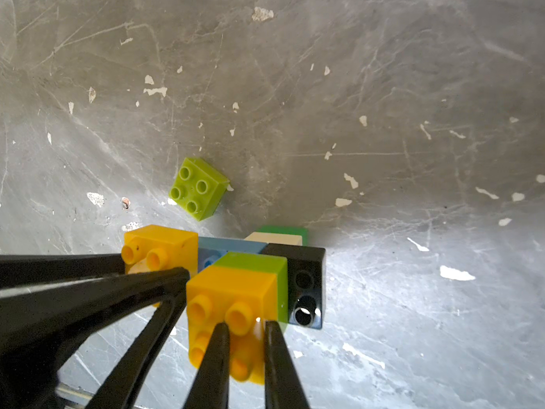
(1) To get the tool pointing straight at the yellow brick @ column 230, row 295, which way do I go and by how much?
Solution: 0.5 centimeters left, 1.7 centimeters up
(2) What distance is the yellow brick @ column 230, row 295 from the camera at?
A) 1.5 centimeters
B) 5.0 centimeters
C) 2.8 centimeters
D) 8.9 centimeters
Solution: D
